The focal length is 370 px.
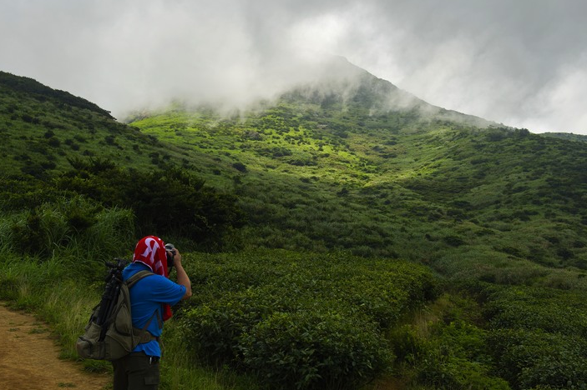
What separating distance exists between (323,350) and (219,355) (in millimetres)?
2075

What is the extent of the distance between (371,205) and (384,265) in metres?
47.7

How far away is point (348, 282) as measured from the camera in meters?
11.3

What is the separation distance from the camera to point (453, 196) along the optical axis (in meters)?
75.4

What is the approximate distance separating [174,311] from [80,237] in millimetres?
4418

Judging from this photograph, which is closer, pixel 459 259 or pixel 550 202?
pixel 459 259

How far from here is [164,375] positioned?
18.0ft

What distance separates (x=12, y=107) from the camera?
46.2 m

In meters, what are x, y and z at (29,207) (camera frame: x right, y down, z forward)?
(-9.19, 0.43, 12.61)

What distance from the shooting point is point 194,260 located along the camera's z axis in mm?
12717

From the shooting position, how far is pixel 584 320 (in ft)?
42.8

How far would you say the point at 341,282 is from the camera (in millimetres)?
11244

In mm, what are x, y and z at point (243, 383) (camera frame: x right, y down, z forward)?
(-814, 3066, 5986)

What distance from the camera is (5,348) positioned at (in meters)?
5.75

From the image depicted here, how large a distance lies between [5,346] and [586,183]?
86.5m

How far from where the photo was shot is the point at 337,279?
11.9m

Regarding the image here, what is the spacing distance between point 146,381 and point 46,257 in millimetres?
8283

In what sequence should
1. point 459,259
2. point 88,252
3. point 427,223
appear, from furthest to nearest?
point 427,223 > point 459,259 > point 88,252

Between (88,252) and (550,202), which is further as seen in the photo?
(550,202)

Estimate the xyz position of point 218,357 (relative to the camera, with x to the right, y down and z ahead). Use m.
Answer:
(-1.37, 2.95, 6.69)

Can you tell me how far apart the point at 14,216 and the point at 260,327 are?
947 cm

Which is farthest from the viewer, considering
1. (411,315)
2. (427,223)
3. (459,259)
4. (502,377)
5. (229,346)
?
(427,223)

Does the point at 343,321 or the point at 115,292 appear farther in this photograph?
the point at 343,321
